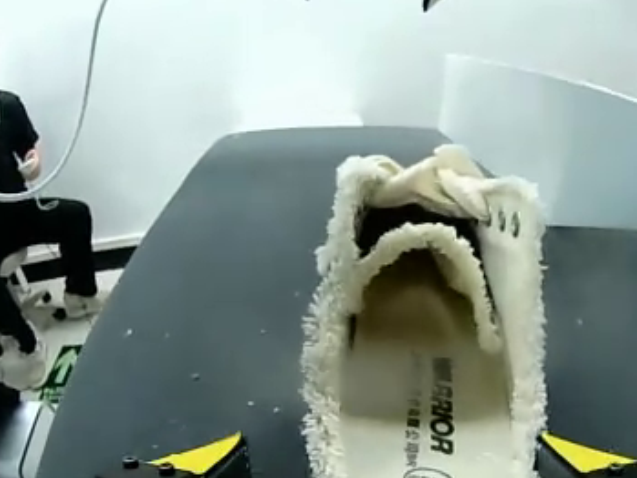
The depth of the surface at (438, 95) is 137 centimetres.
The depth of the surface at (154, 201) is 162 centimetres.
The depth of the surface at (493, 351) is 13 centimetres.
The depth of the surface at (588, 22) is 111 centimetres.
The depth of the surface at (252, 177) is 43 centimetres.
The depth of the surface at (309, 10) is 124 centimetres.
